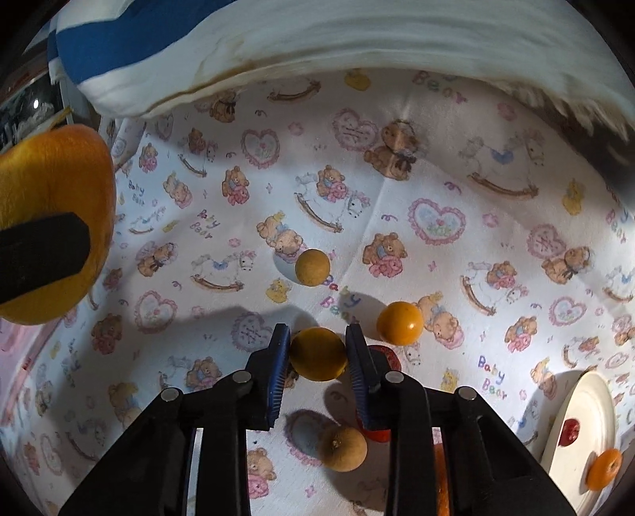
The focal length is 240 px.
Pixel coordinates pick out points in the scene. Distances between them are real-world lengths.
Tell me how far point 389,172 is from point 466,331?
12.4cm

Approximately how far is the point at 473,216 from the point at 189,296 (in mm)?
189

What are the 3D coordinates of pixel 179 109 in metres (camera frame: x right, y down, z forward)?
(-0.129, -0.148, 0.164)

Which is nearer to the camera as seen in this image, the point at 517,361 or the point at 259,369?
the point at 259,369

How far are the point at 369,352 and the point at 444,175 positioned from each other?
0.099 metres

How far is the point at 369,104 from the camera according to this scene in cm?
10.7

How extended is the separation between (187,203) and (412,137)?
0.208 metres

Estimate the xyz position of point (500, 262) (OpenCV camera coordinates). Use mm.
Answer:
(118, -4, 125)

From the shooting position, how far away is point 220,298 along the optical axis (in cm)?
15.5

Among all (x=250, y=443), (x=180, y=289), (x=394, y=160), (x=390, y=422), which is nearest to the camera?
(x=390, y=422)

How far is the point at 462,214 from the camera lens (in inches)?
4.80

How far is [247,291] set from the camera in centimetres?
16.0

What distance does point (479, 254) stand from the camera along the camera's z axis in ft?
0.432

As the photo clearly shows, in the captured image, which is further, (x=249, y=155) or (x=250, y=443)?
(x=249, y=155)

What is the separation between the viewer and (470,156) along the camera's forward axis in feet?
0.315

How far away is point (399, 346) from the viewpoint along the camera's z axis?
0.134 m

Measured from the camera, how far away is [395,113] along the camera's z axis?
0.338 feet

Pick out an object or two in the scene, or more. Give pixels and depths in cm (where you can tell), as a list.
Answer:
- cream plate [576, 401]
- small red fruit [570, 432]
- small yellow fruit [318, 354]: 11.2 cm
